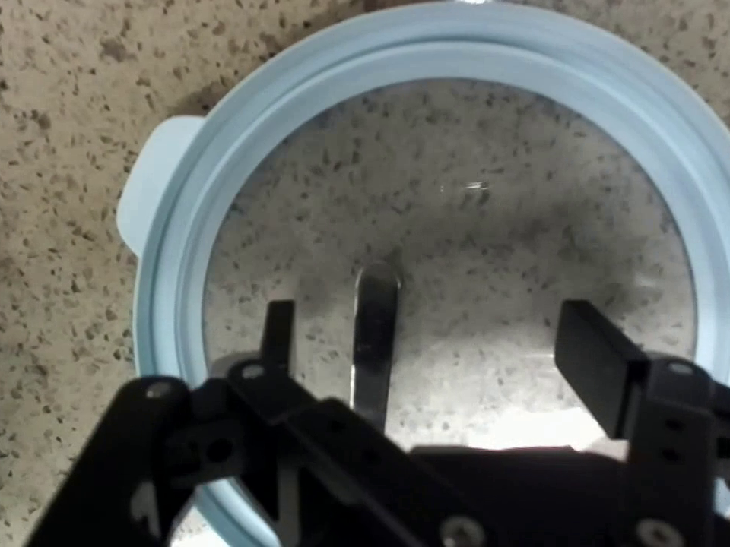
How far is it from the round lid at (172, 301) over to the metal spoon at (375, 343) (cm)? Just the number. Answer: 6.6
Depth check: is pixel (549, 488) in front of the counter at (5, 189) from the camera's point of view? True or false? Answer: True.
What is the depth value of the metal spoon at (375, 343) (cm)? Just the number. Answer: 17.9
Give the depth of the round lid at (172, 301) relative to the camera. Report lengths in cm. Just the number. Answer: 17.3
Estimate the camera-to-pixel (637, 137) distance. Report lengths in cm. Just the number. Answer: 16.8
